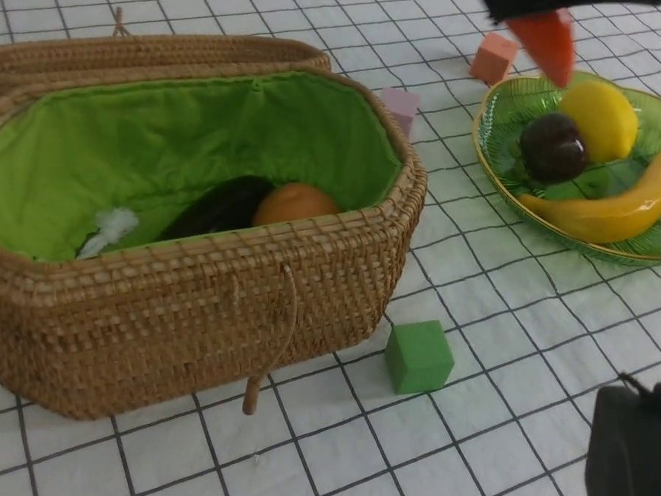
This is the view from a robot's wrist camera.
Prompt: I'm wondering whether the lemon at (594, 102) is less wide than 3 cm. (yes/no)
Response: no

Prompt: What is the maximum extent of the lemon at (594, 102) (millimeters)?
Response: Probably 80 mm.

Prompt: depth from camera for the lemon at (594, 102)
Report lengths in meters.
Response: The lemon at (594, 102) sits about 0.60 m away.

